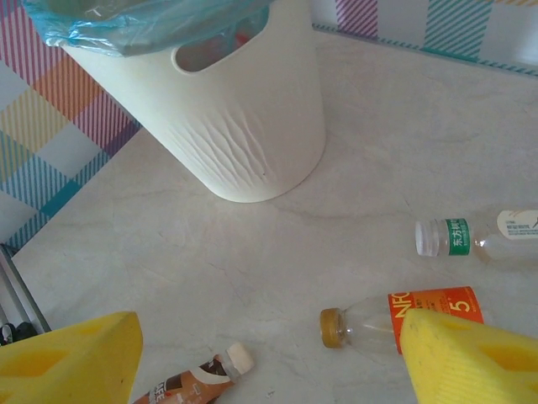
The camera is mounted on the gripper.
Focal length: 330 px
(1) When listing objects in order starting from the image's right edge, does the brown bottle at [197, 381] come after or before the gripper?
[A] after
[B] before
Solution: [A]
(2) In the horizontal range covered by the gold cap at [333, 328] and the brown bottle at [197, 381], is the gold cap at [333, 328] at the right or left end?
[A] left
[B] right
Solution: [B]
(3) Would shifting the green label at [458, 237] to the right, in the camera's view, reduce its clearance from the gold cap at [333, 328]?
[A] yes
[B] no
Solution: [B]
(4) If the gripper ignored the item closer to the image's top edge, which of the brown bottle at [197, 381] or the green label at [458, 237] would it pick?
[A] the green label
[B] the brown bottle
Solution: [B]
